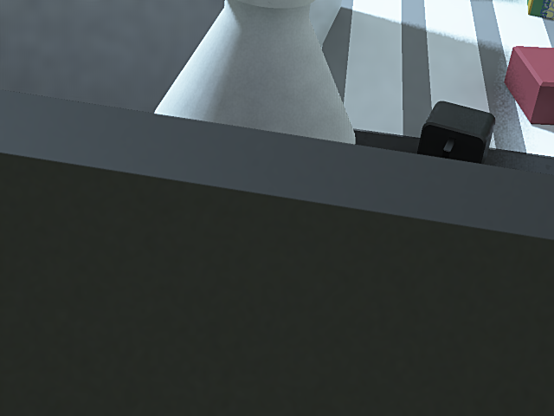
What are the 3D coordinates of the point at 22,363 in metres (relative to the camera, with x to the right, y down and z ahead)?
(-0.046, 0.028, 0.179)

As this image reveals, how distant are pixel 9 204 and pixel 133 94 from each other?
0.423 m

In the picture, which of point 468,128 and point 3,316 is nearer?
point 3,316

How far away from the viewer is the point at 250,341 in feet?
0.555

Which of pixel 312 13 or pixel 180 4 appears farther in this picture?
pixel 312 13

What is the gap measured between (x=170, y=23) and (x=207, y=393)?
1.304 feet

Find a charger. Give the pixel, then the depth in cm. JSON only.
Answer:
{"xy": [457, 133], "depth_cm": 57.0}

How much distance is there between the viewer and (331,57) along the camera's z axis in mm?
712

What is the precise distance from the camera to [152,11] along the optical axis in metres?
0.547

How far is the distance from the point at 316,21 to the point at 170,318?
525 mm

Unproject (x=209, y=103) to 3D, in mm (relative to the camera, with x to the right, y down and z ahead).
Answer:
(-20, -31, 301)

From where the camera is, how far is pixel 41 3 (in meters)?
0.560

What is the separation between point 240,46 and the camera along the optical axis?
0.297m

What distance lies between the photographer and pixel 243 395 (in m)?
0.176

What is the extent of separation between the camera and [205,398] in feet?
0.582

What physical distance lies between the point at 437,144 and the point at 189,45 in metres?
0.153

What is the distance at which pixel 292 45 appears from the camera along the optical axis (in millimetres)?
298

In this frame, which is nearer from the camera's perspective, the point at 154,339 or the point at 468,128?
the point at 154,339
